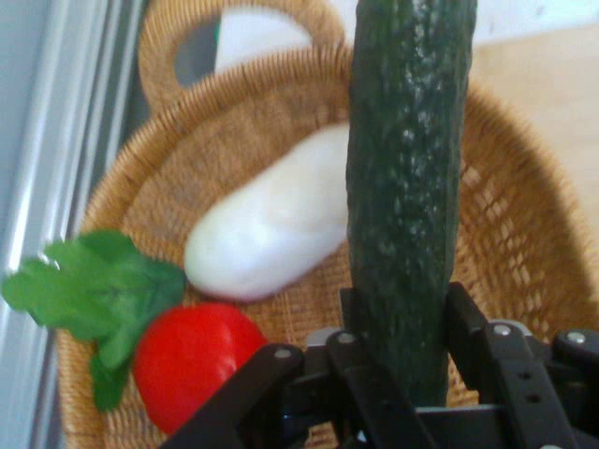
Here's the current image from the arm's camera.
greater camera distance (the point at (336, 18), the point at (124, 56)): point at (124, 56)
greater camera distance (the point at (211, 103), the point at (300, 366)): point at (211, 103)
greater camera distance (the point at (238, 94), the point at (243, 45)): point at (243, 45)
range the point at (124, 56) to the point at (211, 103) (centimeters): 23.7
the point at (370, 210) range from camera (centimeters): 15.7
